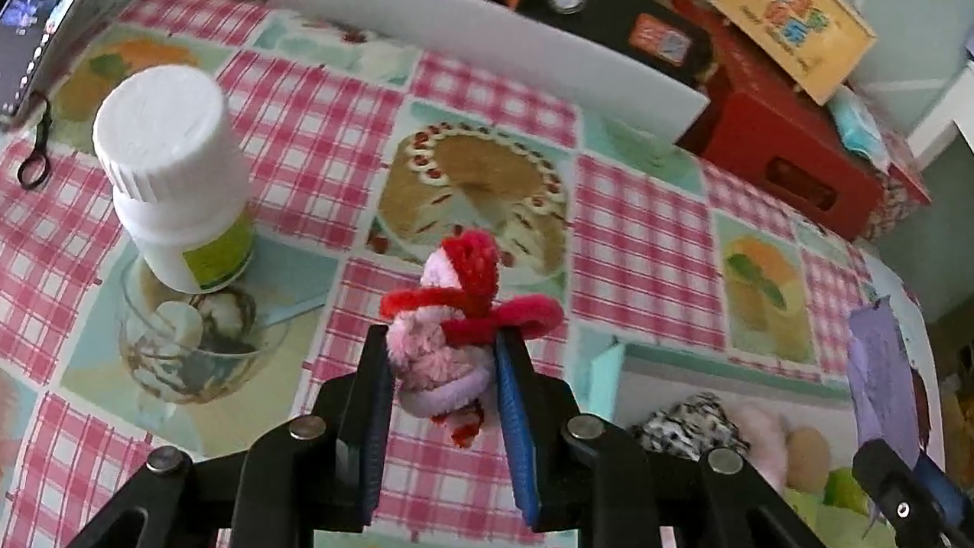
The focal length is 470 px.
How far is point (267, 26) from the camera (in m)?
0.31
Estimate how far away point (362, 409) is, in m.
0.08
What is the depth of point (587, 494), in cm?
6.2
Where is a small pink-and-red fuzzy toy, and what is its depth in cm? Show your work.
Location: (447, 321)
Edge pixels: (401, 403), (498, 276)
Size in the image = sqrt((498 - 401)^2 + (403 - 276)^2) = 160 px
Physical size: about 3.9 cm
Distance from the camera = focal length * physical size / size in the image = 470 * 3.9 / 160 = 11.5 cm
